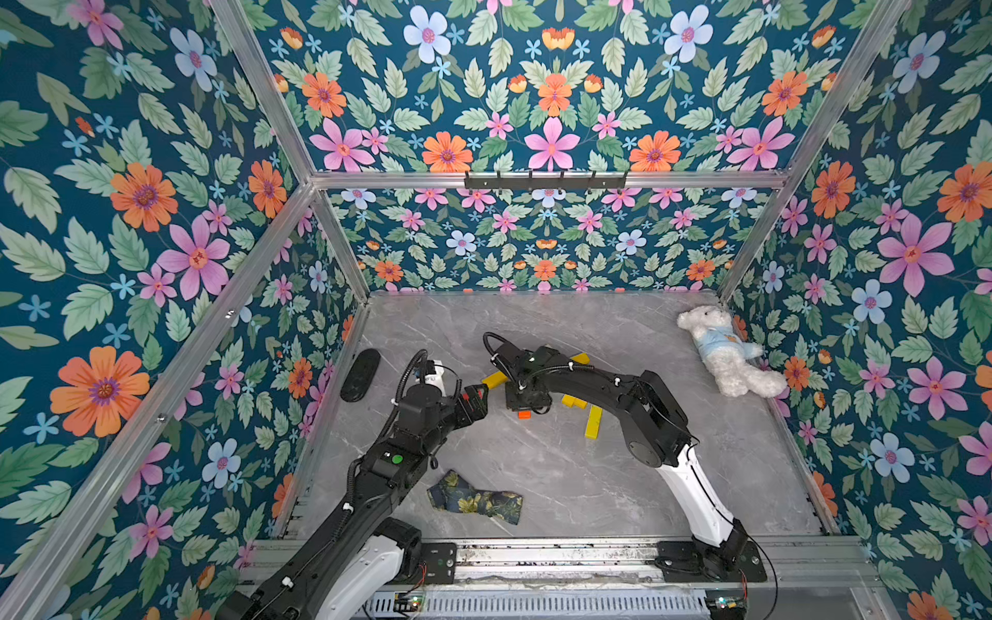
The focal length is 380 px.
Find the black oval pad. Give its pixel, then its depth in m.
(364, 363), 1.019 m
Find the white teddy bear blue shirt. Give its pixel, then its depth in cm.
(726, 356), 96.4 cm
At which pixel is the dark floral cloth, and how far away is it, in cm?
(452, 492), 80.7 cm
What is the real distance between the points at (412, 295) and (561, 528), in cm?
83.3
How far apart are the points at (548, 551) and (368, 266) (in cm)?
94.3
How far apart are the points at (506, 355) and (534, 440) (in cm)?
25.9
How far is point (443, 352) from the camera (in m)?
1.088
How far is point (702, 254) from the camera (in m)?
1.151
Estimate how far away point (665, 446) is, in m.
0.593
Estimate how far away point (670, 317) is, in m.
1.163
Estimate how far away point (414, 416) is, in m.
0.583
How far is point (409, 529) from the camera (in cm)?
67.7
